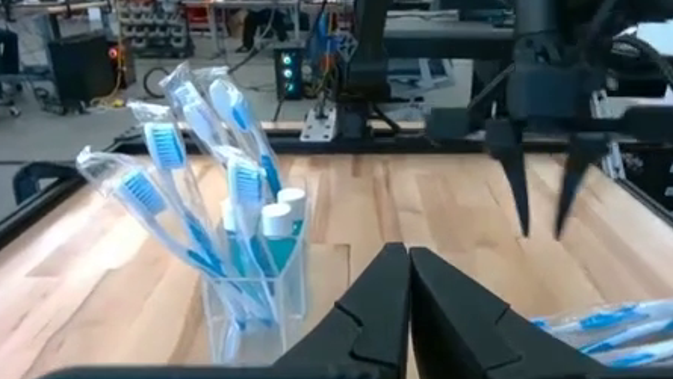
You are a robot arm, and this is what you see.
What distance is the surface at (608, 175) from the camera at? 68.7cm.
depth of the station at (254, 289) 35.4cm.
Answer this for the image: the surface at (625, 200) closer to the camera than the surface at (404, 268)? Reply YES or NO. NO.
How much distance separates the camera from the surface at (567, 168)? 37.1cm.
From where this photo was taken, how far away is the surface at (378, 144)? 79.3cm.
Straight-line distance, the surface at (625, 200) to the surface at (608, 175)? 7.9cm.
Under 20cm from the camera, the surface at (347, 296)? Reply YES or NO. YES.
